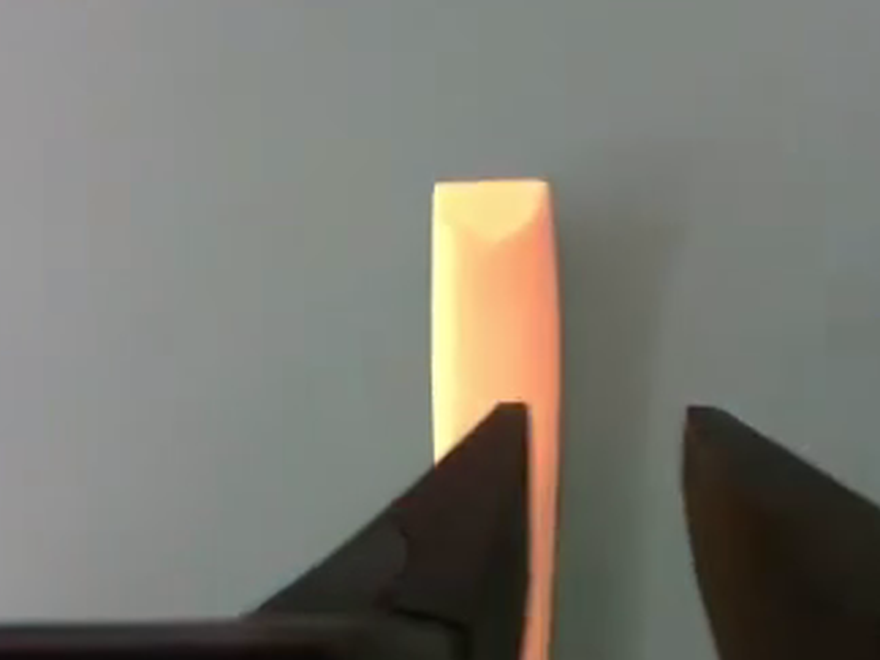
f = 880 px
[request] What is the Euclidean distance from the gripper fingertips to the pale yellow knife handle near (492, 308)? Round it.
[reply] approx. 3 centimeters
